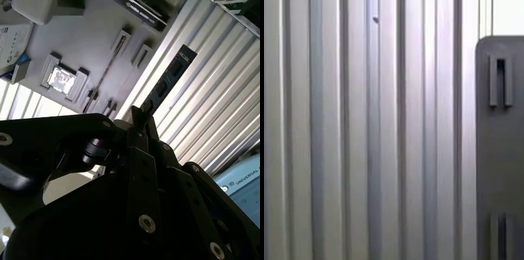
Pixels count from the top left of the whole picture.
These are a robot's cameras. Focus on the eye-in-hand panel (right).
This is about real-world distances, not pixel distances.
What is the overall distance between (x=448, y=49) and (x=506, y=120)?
0.064 metres

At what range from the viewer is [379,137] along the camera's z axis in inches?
14.46

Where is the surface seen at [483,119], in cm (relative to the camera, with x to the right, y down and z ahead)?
(6.2, -0.7, 35.1)

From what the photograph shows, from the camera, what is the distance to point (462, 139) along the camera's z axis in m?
0.357

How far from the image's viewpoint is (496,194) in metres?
0.349

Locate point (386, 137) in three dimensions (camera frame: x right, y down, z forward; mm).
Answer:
(-4, 6, 367)

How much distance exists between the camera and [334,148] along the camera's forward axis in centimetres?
37.2

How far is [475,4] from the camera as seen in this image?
0.357 meters

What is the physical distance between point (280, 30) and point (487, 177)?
0.577 ft

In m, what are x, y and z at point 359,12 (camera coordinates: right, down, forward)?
(-0.023, -0.081, 0.370)

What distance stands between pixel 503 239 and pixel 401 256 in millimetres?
75

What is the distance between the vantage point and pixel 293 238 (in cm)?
37.7

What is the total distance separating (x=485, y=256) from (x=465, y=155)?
7.2 centimetres

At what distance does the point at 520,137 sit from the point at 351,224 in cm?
13.4

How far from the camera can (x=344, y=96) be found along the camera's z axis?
37.1 cm

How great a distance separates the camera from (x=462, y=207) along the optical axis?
1.173 feet

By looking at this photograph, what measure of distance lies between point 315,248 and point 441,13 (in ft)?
0.616

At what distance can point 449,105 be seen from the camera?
359 mm
